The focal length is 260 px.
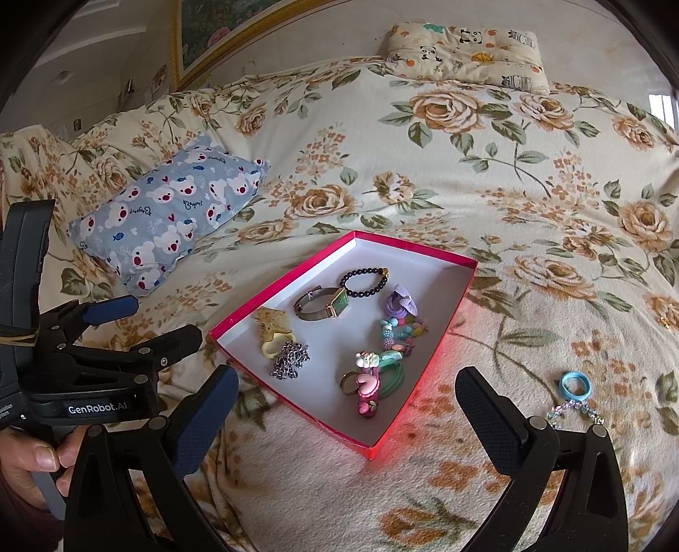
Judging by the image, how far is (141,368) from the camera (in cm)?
9.8

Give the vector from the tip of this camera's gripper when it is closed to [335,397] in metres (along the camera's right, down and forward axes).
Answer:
(-0.009, 0.058, 0.091)

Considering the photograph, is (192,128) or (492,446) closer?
(492,446)

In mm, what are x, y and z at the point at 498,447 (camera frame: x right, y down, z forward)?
(48, 49, 60)

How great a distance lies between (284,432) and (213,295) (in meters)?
0.307

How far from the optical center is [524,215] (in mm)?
454

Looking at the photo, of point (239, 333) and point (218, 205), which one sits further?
point (218, 205)

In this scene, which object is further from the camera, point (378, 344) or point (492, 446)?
point (378, 344)

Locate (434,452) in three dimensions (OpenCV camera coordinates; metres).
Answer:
(0.067, 0.120, 0.158)

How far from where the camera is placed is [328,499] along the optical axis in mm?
142

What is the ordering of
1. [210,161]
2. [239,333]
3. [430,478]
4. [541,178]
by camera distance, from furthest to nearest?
1. [210,161]
2. [541,178]
3. [239,333]
4. [430,478]

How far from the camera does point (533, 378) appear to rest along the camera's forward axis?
19.2cm

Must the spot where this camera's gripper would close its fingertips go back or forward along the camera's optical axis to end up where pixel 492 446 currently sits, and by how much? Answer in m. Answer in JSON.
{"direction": "back", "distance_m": 0.065}

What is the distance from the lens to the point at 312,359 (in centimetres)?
25.9

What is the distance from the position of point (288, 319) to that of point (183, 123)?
2.860 feet

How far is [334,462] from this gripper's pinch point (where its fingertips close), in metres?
0.102

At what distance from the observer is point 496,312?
0.283 meters

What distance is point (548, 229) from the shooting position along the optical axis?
40.7 centimetres

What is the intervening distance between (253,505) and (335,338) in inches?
7.47

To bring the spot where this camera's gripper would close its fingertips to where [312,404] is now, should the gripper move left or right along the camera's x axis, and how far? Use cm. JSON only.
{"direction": "left", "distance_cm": 3.0}

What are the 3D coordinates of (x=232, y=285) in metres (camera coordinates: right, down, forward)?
(-0.197, -0.011, 0.433)

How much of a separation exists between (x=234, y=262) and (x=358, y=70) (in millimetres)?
593

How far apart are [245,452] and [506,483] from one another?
0.686 ft

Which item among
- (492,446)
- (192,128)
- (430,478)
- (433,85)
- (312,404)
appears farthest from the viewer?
(192,128)

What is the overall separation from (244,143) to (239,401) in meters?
0.840

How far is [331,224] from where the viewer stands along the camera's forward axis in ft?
1.862

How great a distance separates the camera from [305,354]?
0.862ft
